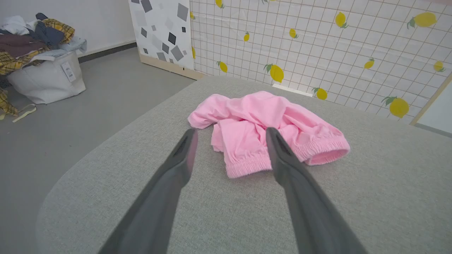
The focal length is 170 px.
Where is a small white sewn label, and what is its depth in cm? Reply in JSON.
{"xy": [66, 67], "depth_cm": 90.5}
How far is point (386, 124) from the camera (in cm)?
36.1
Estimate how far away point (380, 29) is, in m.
0.614
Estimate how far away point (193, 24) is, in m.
0.964
